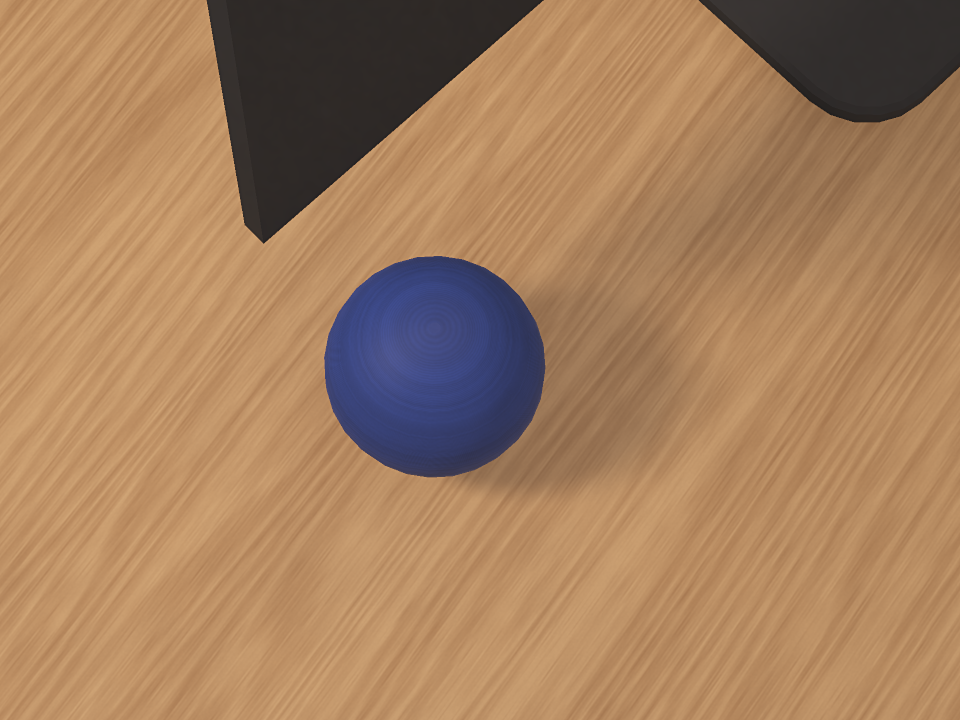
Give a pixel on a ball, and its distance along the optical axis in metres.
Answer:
[434, 366], 0.801 metres

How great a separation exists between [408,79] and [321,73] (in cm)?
5.7

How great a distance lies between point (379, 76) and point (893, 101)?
0.692 ft

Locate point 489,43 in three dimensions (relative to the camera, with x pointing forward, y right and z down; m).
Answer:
(0.804, 0.003, -0.092)

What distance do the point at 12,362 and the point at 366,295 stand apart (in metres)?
0.125

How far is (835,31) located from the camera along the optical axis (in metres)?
0.901

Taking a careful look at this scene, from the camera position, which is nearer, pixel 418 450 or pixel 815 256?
pixel 418 450

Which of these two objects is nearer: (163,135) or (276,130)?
(276,130)

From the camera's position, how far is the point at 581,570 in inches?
33.38

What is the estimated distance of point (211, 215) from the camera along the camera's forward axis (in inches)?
34.88

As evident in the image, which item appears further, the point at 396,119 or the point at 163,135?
the point at 163,135

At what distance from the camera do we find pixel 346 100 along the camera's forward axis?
0.750 metres

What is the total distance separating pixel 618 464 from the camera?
2.820 feet

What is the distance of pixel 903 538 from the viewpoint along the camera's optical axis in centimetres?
85.3

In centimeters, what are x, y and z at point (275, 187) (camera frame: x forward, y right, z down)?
(75.8, -5.6, -4.7)

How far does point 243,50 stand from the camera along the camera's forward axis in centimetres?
67.3

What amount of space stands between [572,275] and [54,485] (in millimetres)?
176

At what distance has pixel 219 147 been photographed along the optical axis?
2.934ft
